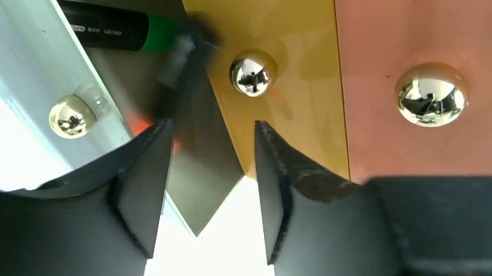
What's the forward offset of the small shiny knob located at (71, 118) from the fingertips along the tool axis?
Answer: 0.012m
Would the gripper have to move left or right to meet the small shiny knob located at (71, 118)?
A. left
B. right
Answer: A. left
